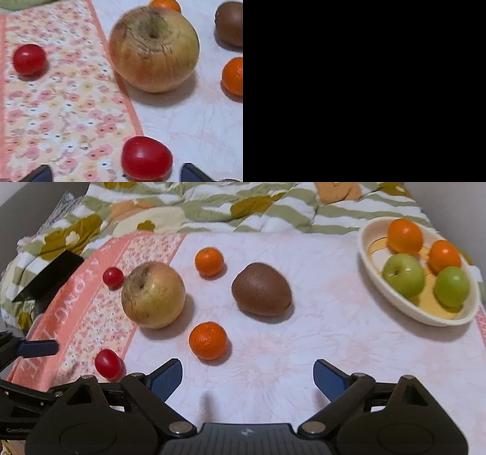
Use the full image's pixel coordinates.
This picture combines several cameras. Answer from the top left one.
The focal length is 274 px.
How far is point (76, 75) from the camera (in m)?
0.248
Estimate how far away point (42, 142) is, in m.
0.206
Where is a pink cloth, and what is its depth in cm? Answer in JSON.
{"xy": [228, 145], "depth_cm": 20.0}
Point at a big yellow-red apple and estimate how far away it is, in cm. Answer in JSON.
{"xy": [153, 49], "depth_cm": 19.1}
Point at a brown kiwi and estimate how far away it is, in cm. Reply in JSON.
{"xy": [241, 29], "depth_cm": 24.5}
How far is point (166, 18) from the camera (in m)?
0.200
